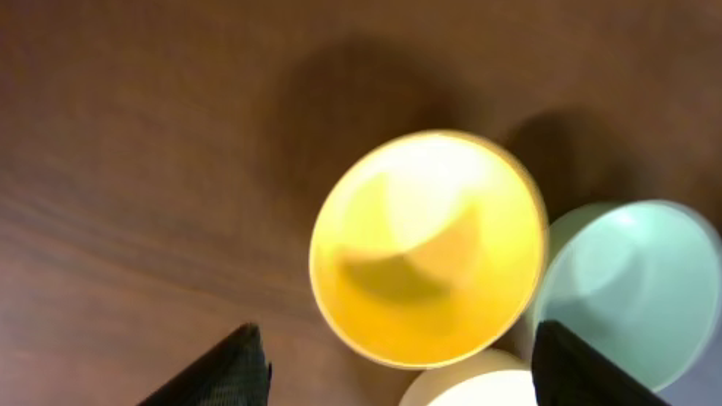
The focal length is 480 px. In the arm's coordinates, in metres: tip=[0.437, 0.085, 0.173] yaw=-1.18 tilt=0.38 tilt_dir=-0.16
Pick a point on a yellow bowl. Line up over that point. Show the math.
Yellow bowl: at (430, 230)
Where the gripper would land: (341, 201)
Error right in the picture ~ 0.054 m
Error up in the picture ~ -0.021 m
Picture right, in the arm's axes = (cos(yaw), sin(yaw)) = (cos(-1.18), sin(-1.18)) = (0.381, -0.925)
Picture up, in the arm's axes = (-sin(yaw), cos(yaw)) = (0.925, 0.381)
Move = error right * picture right + error up * picture up = 0.054 * (0.381, -0.925) + (-0.021) * (0.925, 0.381) = (0.001, -0.058) m
Goal = tip + move = (0.437, 0.085) + (0.001, -0.058) = (0.438, 0.027) m
Distance to move = sqrt(0.001**2 + (-0.058)**2) = 0.058 m
Already lined up (within 0.02 m)? 0.058 >= 0.02, so no
